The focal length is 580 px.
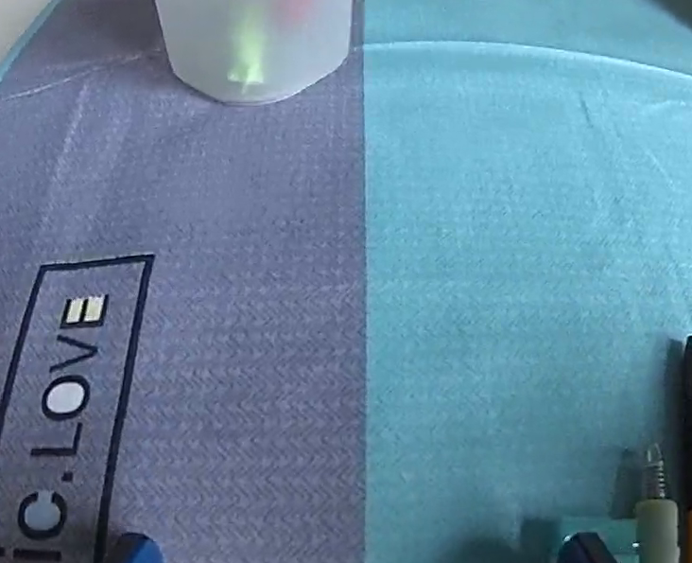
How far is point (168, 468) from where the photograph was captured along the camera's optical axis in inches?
5.19

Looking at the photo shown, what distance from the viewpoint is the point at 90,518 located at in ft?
0.405

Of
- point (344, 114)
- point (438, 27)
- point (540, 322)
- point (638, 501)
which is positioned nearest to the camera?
point (638, 501)

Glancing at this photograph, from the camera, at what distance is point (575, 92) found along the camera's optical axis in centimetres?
22.1

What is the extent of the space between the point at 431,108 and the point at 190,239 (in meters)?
0.101

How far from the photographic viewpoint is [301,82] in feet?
0.697

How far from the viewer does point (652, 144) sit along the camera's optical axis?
8.10 inches

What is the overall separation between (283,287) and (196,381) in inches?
1.42

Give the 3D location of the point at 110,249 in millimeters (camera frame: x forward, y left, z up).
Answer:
(171, 73, 12)

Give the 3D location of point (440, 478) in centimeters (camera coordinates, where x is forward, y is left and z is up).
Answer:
(13.1, -2.3, -4.7)

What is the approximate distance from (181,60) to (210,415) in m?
0.140

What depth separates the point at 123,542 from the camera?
10.3 centimetres

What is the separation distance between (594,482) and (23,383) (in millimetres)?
157

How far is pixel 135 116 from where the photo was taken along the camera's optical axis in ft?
0.682

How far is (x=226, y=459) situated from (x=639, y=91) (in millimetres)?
224

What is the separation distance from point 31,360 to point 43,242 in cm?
4.4

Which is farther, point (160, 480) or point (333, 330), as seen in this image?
point (333, 330)

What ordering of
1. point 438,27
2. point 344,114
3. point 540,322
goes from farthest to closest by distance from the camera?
point 438,27 > point 344,114 > point 540,322

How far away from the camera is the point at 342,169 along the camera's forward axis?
0.190m

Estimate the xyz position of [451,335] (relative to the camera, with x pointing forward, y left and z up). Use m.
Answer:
(0.154, -0.028, -0.014)

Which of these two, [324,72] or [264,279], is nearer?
[264,279]

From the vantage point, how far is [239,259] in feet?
0.549

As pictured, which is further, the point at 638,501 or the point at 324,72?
the point at 324,72
